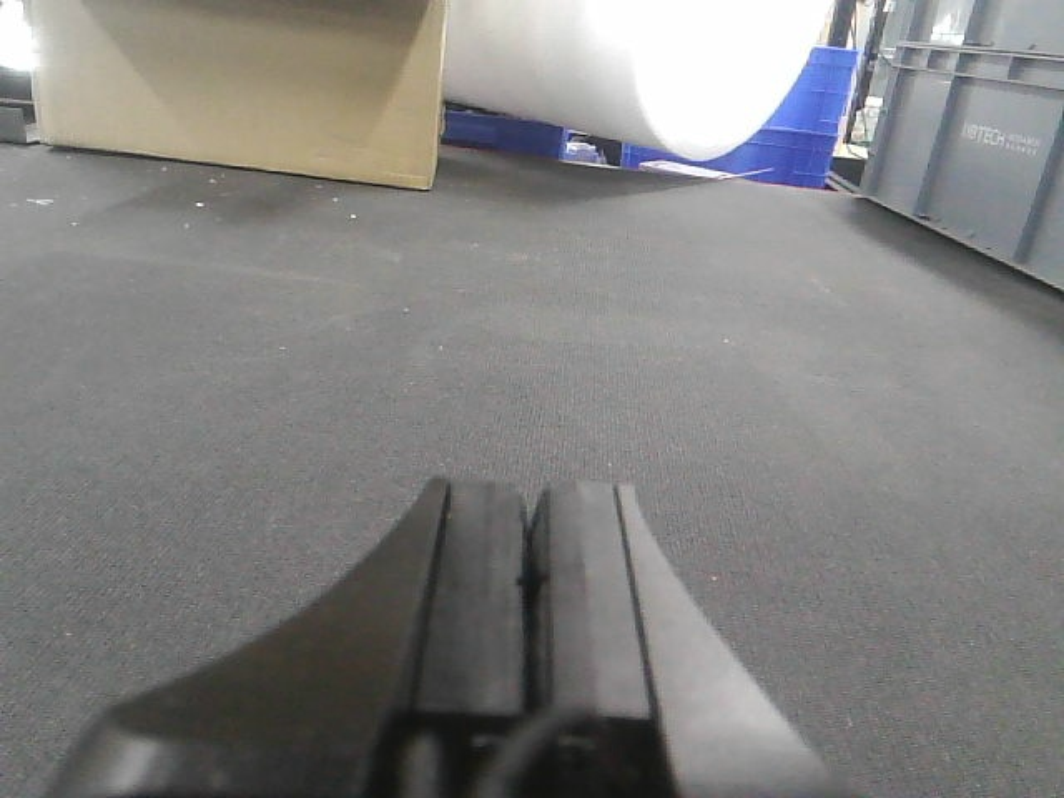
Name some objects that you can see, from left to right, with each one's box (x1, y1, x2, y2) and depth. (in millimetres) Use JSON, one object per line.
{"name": "cardboard box", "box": [28, 0, 446, 190], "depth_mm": 944}
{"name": "blue plastic crate", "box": [442, 110, 569, 160], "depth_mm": 1320}
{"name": "white cylindrical roll", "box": [446, 0, 831, 160], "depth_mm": 1071}
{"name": "blue plastic crate", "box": [622, 128, 836, 188], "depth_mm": 1513}
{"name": "blue plastic crate", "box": [765, 47, 860, 133], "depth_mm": 1446}
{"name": "gray plastic crate", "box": [861, 43, 1064, 288], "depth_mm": 1012}

